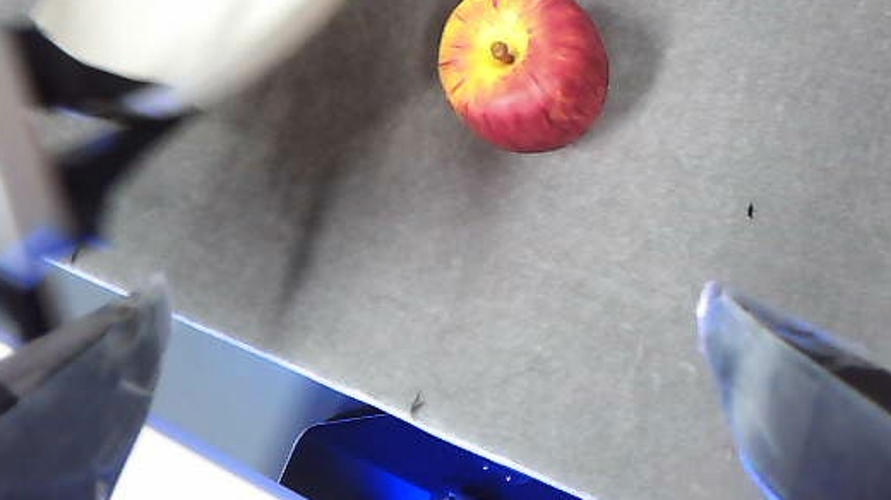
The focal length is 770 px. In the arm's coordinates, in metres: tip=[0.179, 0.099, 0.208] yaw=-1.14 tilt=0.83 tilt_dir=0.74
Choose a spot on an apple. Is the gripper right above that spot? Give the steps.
Apple: pixel (525, 72)
Spot straight below the gripper: (596, 415)
Error right in the picture ≈ -0.010 m
Error up in the picture ≈ 0.121 m
Picture right, in the arm's axes = (cos(yaw), sin(yaw)) = (cos(-1.14), sin(-1.14)) = (0.418, -0.909)
Picture up, in the arm's axes = (-sin(yaw), cos(yaw)) = (0.909, 0.418)
Move = error right × picture right + error up × picture up = -0.010 × (0.418, -0.909) + 0.121 × (0.909, 0.418) = (0.106, 0.060) m
New position = tip + move = (0.179, 0.099) + (0.106, 0.060) = (0.285, 0.159) m
Length of the move = √(0.106² + 0.060²) = 0.122 m
Lined up (within 0.02 m)? 0.122 ≥ 0.02, so no
